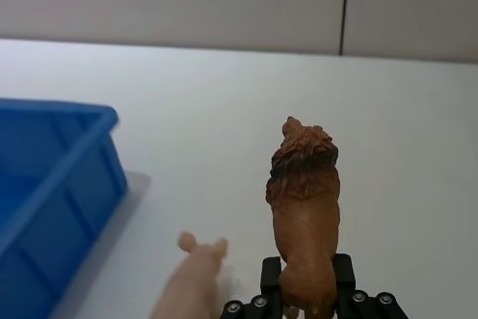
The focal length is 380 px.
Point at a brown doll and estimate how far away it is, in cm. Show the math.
Pixel: (303, 189)
Opposite edges: (303, 125), (303, 309)
Size in pixels = 309 − 125 = 184 px
True size ≈ 7.7 cm
Depth = focal length × true size / size in pixels = 380 × 7.7 / 184 = 15.9 cm
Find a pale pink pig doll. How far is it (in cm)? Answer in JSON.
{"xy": [185, 314], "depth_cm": 18.3}
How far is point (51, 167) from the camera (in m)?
0.315
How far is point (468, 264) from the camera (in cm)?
27.0
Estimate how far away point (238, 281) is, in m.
0.259
